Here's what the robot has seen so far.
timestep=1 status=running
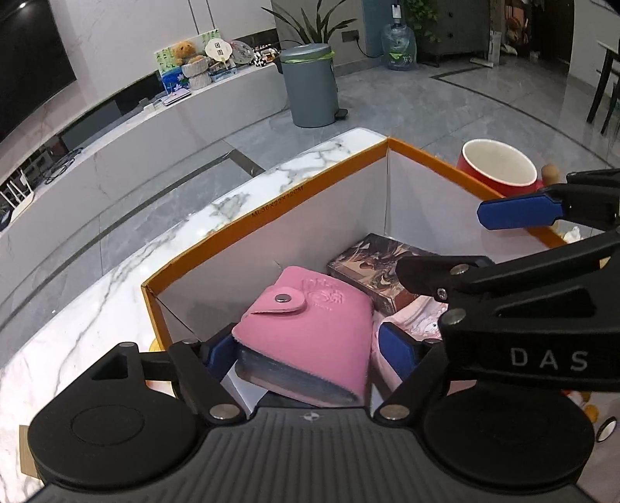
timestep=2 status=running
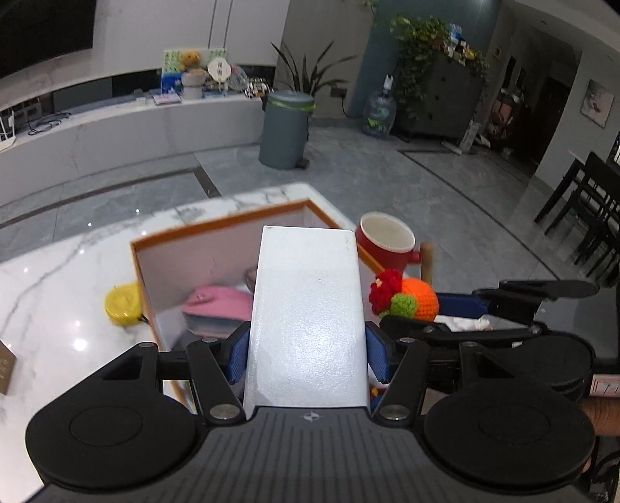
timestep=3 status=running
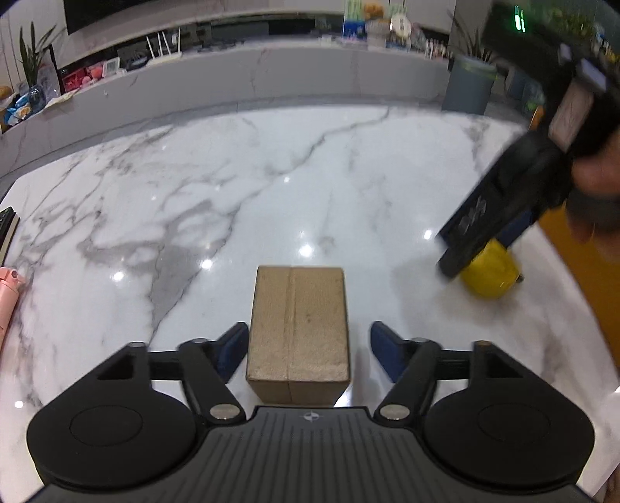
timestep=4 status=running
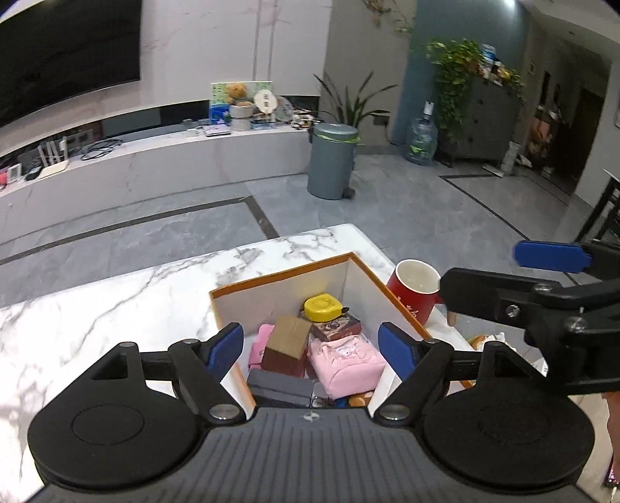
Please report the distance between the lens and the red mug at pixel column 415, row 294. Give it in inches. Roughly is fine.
Around 14 inches
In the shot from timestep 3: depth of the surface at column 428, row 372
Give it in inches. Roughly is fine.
Around 3 inches
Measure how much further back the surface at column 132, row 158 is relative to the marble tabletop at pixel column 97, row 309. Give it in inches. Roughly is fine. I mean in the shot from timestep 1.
Around 32 inches
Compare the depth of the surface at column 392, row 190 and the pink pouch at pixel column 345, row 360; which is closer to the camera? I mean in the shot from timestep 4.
The pink pouch at pixel column 345, row 360
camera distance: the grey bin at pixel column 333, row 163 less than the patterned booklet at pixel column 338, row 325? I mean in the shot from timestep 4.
Nope
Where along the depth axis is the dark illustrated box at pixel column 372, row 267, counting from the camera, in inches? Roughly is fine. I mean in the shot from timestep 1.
Around 8 inches
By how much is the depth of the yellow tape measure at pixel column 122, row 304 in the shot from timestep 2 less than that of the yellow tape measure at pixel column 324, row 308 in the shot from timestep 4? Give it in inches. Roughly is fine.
4 inches
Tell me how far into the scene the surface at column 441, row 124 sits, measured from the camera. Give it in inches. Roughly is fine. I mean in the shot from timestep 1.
Around 45 inches
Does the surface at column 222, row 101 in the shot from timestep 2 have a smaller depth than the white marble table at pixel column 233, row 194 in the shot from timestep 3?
Nope
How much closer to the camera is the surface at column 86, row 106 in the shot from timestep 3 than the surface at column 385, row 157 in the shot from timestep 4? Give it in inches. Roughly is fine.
44 inches
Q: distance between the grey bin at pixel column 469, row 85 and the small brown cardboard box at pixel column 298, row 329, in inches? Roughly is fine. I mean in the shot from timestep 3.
Around 58 inches
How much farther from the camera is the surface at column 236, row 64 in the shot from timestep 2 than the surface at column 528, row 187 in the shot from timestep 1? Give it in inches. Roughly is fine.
46 inches
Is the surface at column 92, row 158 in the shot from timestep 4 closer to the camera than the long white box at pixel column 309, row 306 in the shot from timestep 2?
Nope
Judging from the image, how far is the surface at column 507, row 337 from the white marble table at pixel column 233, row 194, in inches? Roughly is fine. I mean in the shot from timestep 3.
Around 10 inches
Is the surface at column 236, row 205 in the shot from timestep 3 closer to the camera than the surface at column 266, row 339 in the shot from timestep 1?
Nope
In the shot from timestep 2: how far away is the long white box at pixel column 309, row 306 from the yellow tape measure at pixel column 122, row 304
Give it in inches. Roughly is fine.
Around 10 inches
